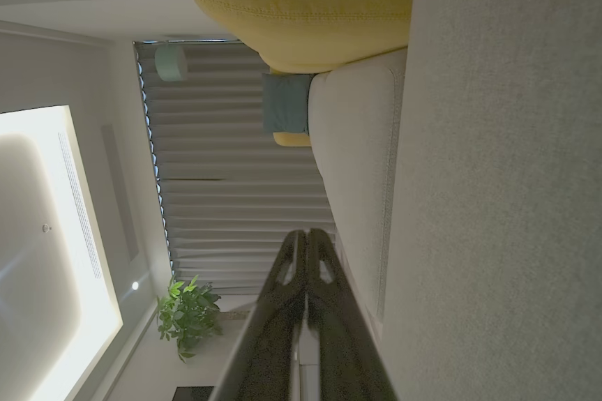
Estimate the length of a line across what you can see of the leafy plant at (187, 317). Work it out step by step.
True size ≈ 59.8 cm
Opposite edges: (158, 320), (217, 316)
Apparent size = √((217 - 158)² + (320 - 316)²) = 59 px
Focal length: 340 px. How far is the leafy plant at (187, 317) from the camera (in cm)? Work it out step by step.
Depth = focal length × true size / apparent size = 340 × 59.8 / 59 = 344.6 cm
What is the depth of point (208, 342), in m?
3.631
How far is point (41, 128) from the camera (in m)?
2.651
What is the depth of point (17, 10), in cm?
175.2
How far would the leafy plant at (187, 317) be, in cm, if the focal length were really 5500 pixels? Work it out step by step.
Depth = focal length × true size / apparent size = 5500 × 59.8 / 59 = 5574.6 cm
